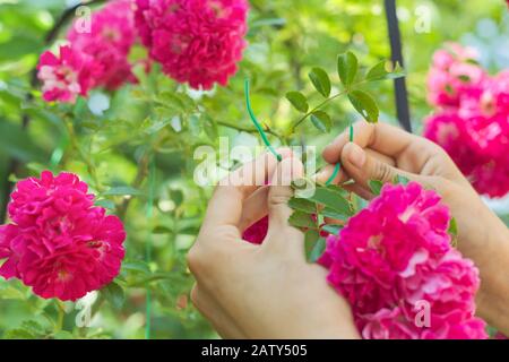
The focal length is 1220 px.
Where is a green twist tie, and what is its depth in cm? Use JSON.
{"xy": [258, 123], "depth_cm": 83.8}
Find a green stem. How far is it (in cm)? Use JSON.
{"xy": [324, 104], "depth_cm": 84.6}
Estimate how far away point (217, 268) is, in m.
0.742
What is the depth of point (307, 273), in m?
0.716
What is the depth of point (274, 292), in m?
0.710
